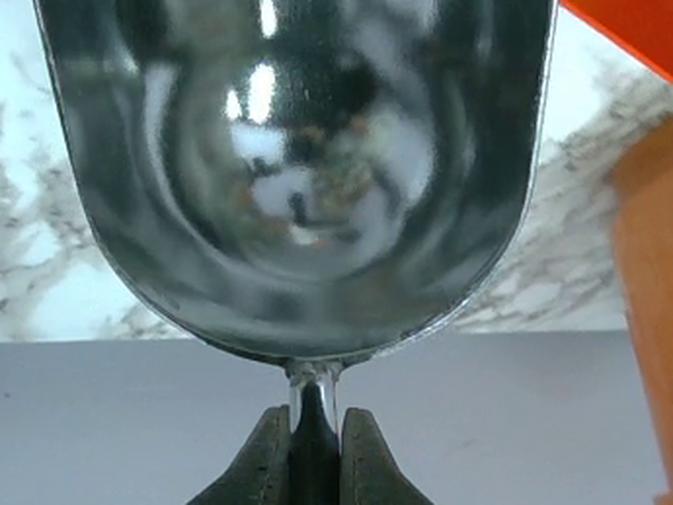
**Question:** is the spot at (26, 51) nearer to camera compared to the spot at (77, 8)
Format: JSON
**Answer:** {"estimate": false}

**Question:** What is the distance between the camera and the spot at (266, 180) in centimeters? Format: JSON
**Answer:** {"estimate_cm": 11.1}

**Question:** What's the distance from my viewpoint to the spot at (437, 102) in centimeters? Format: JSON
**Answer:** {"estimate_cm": 10.9}

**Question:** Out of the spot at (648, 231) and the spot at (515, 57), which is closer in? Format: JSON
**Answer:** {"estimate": "spot at (515, 57)"}

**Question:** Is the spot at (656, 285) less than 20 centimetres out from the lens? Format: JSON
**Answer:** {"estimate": false}

